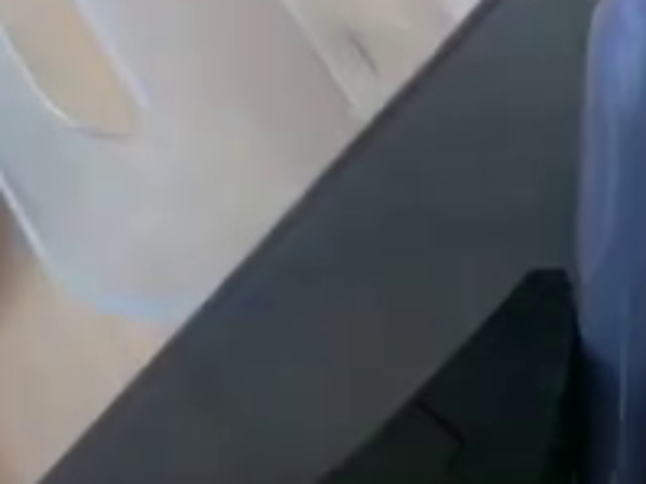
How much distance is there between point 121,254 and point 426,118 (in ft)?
0.504

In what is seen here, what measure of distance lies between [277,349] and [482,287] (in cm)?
2.5

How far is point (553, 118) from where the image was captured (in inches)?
4.22

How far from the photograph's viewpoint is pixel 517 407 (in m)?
0.073

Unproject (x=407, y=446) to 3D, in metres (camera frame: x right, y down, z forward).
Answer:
(0.006, 0.013, 0.069)

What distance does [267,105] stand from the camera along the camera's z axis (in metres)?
0.227

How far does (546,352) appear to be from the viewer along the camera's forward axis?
8.3 cm

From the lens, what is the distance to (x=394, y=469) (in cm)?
6.6

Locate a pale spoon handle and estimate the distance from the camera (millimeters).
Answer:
[628, 199], 83 millimeters

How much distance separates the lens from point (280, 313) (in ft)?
0.412

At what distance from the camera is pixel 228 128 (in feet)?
0.768

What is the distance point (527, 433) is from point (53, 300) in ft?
0.690

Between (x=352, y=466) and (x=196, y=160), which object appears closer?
(x=352, y=466)

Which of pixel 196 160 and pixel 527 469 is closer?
pixel 527 469

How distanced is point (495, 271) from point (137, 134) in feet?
0.487

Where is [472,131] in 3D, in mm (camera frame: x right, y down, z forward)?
(16, -12, 110)

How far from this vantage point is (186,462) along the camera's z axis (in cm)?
13.7

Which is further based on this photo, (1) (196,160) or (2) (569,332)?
(1) (196,160)
